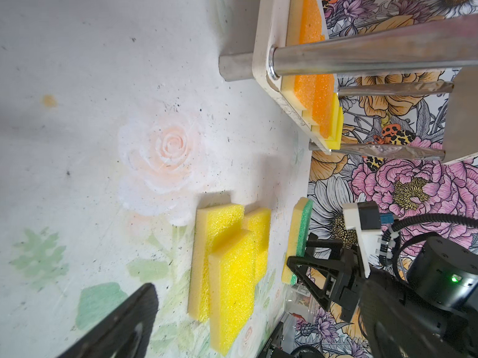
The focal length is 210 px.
- can u tell if the yellow sponge at [233, 256] is left or right of gripper
= left
- right shift needed to reach the green-topped sponge at [302, 210]?
= yep
- how far forward along the tool axis is the yellow sponge at [233, 256] relative to the finger tips
[cm] A rough figure will do. Leave out the unit.
= 11
- Robot self-check: advance 10 cm in gripper direction; still short of the green-topped sponge at [302, 210]?
= yep
